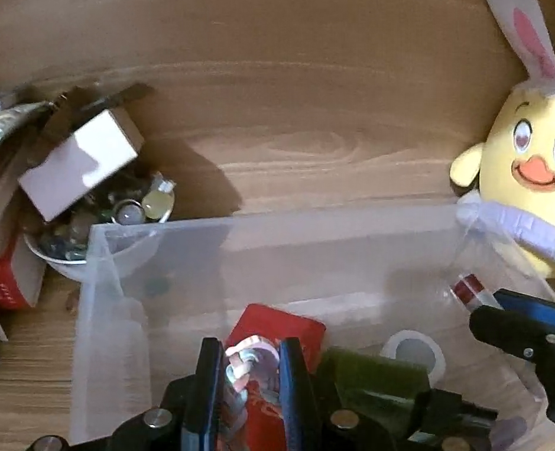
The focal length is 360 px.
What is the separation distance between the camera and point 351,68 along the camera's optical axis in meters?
0.269

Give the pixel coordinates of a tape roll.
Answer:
[413, 352]

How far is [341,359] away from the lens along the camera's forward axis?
169 mm

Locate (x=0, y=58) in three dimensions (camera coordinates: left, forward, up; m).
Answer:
(0.195, 0.185, 0.128)

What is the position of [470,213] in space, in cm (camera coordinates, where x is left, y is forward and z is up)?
(-14.0, 23.7, 1.1)

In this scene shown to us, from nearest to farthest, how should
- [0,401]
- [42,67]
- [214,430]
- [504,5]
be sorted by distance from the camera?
[214,430], [0,401], [42,67], [504,5]

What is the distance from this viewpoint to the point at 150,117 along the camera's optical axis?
10.00 inches

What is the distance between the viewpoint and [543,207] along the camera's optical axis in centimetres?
23.5

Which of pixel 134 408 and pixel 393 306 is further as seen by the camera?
pixel 393 306

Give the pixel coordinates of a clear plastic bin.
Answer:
(283, 231)

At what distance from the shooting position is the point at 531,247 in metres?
0.235

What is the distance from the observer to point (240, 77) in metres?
0.254

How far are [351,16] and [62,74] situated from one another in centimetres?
21.6

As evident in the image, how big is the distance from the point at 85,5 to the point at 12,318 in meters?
0.227

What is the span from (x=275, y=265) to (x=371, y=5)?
0.687 feet

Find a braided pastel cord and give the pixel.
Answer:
(239, 444)

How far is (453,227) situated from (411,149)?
11.6cm

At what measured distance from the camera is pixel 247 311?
9.03 inches

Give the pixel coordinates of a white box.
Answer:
(82, 160)

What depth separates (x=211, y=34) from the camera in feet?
0.749

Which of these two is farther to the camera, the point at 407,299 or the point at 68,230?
the point at 407,299
